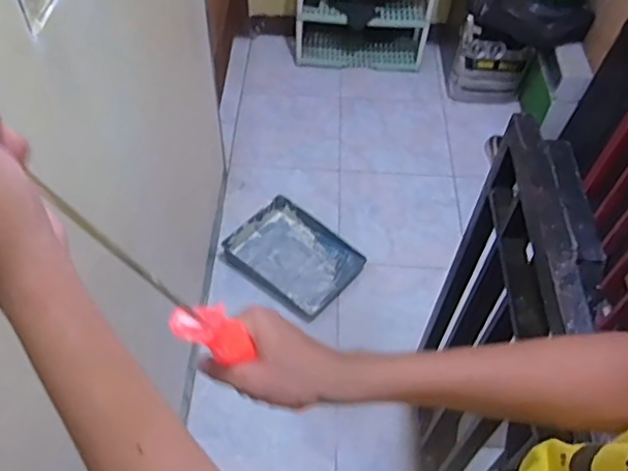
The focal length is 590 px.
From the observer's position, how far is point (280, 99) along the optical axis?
2310 millimetres

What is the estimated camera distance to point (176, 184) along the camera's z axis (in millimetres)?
1788

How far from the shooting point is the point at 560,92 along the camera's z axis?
6.736 ft

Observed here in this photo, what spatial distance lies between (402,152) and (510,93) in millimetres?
511

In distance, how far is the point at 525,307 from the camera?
830mm

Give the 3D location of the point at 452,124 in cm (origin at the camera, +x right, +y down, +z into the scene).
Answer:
(52.2, -41.7, 224.5)

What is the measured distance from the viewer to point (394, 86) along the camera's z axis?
2.391 meters

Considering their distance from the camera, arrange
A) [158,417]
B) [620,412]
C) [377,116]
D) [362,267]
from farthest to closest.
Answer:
[377,116]
[362,267]
[620,412]
[158,417]

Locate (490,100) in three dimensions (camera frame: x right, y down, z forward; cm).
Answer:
(68.9, -52.3, 232.6)

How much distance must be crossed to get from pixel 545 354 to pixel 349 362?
153mm

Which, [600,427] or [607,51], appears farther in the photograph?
[607,51]

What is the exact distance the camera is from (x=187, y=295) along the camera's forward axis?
5.629ft

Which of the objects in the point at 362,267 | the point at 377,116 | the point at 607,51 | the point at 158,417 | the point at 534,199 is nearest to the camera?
the point at 158,417

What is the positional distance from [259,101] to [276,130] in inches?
7.71

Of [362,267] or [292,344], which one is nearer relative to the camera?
[292,344]

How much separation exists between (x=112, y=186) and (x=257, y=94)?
88.9cm

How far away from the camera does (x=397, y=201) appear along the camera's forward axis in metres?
1.990

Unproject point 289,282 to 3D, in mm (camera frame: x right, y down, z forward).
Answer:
(-73, 137, 1718)

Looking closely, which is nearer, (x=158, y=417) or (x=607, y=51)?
(x=158, y=417)

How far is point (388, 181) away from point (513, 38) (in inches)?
26.74

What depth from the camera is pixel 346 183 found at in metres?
2.013

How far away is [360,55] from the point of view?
7.960 ft

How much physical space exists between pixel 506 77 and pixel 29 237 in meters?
2.217
